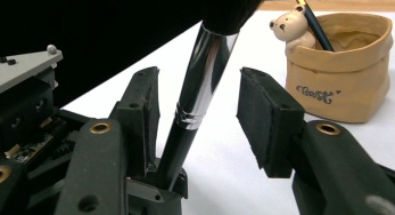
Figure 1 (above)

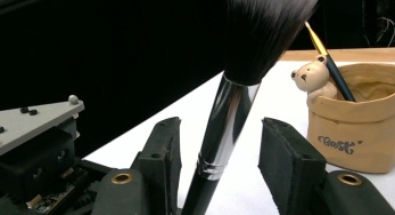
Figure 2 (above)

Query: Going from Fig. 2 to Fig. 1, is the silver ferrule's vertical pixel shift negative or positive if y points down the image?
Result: negative
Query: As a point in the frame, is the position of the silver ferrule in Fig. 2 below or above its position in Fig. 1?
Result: below
